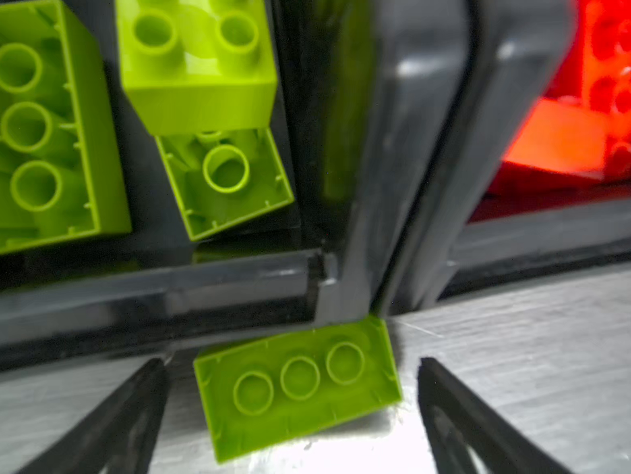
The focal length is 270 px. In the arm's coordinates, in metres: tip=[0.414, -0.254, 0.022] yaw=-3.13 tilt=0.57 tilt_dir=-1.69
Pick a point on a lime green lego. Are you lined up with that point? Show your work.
Lime green lego: pixel (296, 388)
Going straight down, the gripper lands at: (285, 378)
Error right in the image ≈ 0.003 m
Error up in the image ≈ -0.001 m
Image right, in the arm's axes = (cos(yaw), sin(yaw)) = (cos(-3.13), sin(-3.13)) = (-1.000, -0.012)
Image up, in the arm's axes = (-sin(yaw), cos(yaw)) = (0.012, -1.000)
Move = error right × image right + error up × image up = 0.003 × (-1.000, -0.012) + (-0.001) × (0.012, -1.000) = (-0.003, 0.001) m
New position = tip + move = (0.414, -0.254) + (-0.003, 0.001) = (0.411, -0.253) m
Distance to move = √((-0.003)² + 0.001²) = 0.003 m
Lined up (within 0.02 m)? 0.003 < 0.02, so yes
